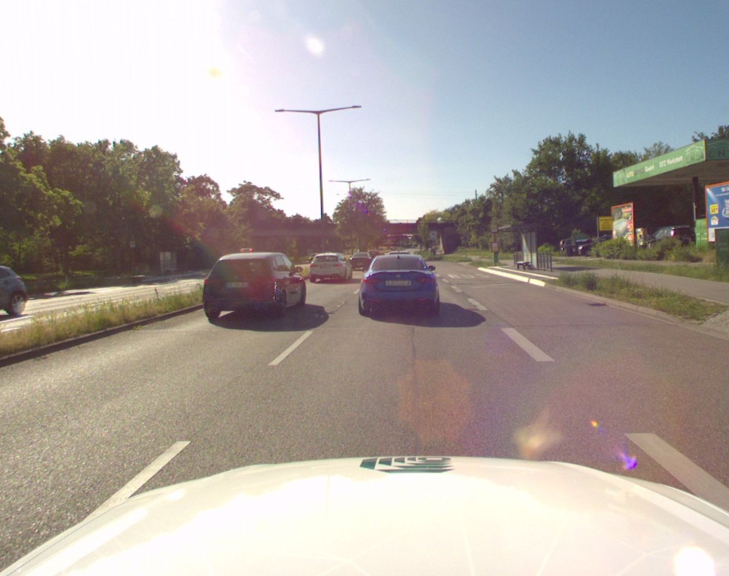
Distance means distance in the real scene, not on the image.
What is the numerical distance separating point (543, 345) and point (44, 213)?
35.4m

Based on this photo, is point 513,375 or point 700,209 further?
point 700,209

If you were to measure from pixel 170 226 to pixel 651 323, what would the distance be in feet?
178

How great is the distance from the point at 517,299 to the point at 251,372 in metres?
10.4

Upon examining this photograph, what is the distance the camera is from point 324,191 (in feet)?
134

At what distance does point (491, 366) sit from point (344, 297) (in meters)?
11.3

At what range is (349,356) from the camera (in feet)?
27.0

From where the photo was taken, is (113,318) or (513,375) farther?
(113,318)

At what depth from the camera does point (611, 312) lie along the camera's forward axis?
12.5 m

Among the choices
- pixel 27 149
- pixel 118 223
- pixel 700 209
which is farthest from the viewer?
pixel 27 149

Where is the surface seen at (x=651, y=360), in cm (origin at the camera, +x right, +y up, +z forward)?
(387, -96, 730)

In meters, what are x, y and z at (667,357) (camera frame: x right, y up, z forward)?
(4.21, -0.95, 7.49)

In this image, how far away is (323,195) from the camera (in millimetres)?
40990

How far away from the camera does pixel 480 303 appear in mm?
15071

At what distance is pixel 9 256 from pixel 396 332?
2570 inches

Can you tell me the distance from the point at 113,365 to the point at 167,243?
5812cm

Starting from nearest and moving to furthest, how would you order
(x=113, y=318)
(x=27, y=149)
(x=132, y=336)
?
(x=132, y=336) < (x=113, y=318) < (x=27, y=149)

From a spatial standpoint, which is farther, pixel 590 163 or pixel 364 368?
pixel 590 163

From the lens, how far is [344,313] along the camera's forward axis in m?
13.6

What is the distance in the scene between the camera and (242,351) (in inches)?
350

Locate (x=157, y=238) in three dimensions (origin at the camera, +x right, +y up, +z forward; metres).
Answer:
(-21.36, 5.23, 58.94)

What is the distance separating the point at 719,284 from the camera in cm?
1557

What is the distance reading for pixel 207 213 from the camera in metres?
72.4
